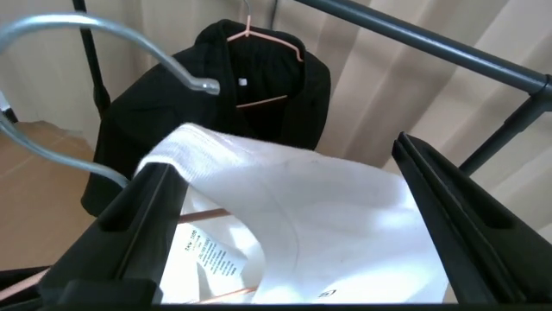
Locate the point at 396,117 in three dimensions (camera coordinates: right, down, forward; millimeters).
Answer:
(283, -91, 644)

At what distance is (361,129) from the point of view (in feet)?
2.331

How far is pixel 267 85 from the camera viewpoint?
19.94 inches

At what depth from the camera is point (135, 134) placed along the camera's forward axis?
17.03 inches

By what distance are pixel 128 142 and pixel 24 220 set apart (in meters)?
1.065

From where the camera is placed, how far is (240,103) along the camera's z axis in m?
0.496

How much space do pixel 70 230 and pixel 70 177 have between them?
272 mm

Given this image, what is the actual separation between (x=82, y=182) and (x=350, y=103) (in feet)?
4.141

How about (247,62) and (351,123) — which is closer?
(247,62)

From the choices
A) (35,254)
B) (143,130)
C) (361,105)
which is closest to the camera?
(143,130)

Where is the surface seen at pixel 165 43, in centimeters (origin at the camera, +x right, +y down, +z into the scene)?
(-29.5, -30.2, 74.2)

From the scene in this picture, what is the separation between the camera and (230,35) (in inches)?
16.90

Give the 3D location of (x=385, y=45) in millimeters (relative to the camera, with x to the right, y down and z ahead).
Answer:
(222, -220, 549)

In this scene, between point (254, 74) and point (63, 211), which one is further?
point (63, 211)

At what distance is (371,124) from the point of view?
68.8 centimetres

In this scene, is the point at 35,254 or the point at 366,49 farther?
the point at 35,254

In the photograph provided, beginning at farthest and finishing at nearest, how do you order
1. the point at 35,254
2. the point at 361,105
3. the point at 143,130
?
the point at 35,254 → the point at 361,105 → the point at 143,130

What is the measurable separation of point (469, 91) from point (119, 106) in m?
0.628

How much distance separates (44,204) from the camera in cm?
116.8

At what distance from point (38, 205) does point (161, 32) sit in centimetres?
98.8

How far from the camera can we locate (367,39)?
0.555 m

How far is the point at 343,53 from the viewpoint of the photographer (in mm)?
595

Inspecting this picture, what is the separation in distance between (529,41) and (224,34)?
19.88 inches
